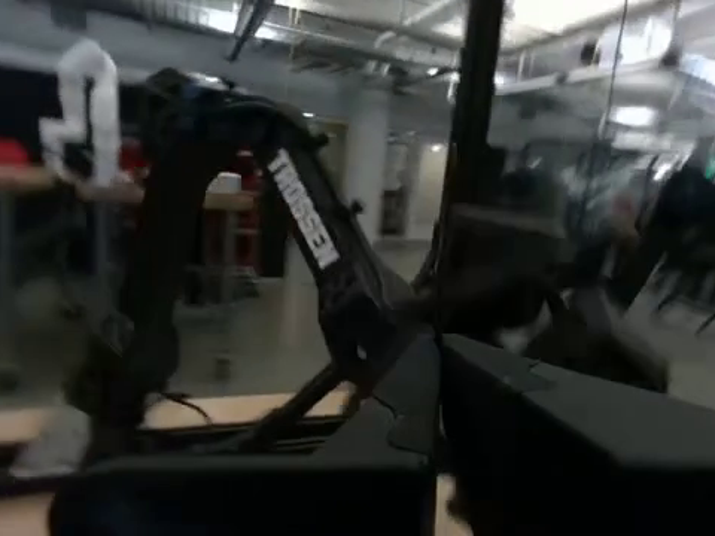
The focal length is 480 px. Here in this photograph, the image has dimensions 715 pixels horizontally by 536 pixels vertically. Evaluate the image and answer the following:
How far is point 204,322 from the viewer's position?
140.14 inches

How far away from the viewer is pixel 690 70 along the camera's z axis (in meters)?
3.76

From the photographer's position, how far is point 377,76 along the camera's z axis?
4.71 meters

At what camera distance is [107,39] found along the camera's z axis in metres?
4.33

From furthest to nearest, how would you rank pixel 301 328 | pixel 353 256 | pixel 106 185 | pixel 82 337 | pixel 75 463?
pixel 301 328 → pixel 82 337 → pixel 106 185 → pixel 75 463 → pixel 353 256

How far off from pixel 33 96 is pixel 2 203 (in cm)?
207.6

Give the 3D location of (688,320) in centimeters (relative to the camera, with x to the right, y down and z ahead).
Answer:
(278.7, 44.5, 379.9)

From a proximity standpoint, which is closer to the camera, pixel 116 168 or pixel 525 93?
pixel 116 168

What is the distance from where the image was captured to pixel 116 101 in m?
2.26

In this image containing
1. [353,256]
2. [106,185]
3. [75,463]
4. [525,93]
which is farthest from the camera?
[525,93]

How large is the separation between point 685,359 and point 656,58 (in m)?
2.49

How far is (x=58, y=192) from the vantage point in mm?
2340

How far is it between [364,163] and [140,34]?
2252 mm

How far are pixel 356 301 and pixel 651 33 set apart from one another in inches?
185.88

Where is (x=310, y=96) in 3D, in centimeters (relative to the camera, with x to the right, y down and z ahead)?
(-43.9, -165.4, 470.0)

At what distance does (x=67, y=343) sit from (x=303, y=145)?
300.2 centimetres

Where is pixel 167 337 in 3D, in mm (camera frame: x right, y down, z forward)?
(-187, 69, 496)

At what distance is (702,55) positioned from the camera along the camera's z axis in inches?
147.86

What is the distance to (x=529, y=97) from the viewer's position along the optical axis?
4322 mm

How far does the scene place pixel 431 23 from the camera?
454.8 centimetres

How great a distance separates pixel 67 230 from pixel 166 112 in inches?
118.79

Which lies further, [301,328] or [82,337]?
[301,328]

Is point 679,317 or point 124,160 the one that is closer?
point 124,160
